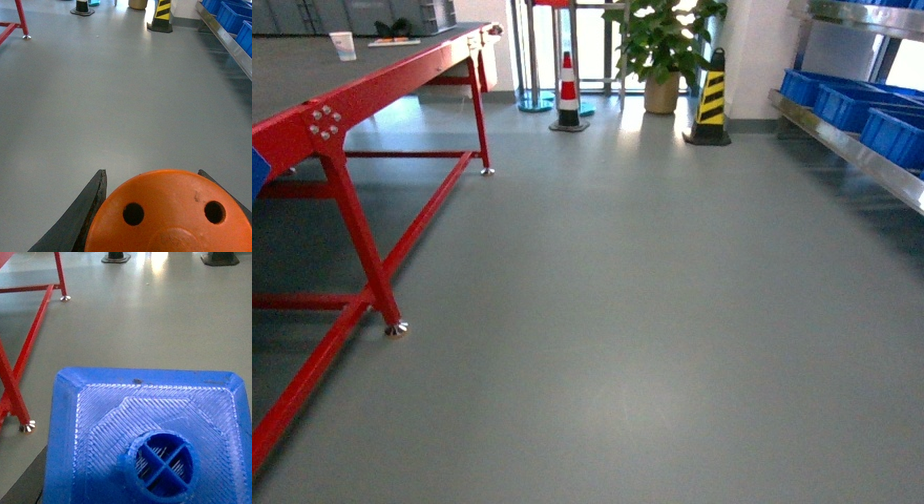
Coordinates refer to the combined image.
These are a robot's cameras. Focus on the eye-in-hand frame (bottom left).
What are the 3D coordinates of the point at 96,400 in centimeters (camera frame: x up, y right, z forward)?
(-0.5, -0.7, 6.6)

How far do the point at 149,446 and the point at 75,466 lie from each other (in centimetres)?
1.7

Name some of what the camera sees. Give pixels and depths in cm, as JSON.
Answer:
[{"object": "blue block", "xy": [156, 458], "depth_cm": 6.3}]

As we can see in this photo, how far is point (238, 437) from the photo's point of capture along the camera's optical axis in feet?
0.217

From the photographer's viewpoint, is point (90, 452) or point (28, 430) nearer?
point (90, 452)

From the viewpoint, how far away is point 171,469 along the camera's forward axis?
6.4 centimetres

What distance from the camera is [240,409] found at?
0.067 metres

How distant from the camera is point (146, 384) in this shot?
6.8 centimetres

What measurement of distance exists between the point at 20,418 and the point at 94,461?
135.5 cm

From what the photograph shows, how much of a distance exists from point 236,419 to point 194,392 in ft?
0.036

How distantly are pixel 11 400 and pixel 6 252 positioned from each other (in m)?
0.630

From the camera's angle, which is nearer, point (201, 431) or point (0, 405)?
point (201, 431)

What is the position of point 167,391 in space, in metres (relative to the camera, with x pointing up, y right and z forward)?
(-0.003, 0.010, 0.067)

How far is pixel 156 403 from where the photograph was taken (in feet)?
0.219

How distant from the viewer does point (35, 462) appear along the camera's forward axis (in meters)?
0.070

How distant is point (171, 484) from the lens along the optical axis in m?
0.065

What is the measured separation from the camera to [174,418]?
6.6cm
